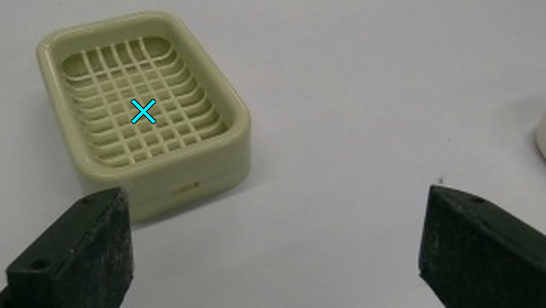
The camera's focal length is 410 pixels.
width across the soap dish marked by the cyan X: 8.2 centimetres
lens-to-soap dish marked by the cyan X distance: 21.5 centimetres
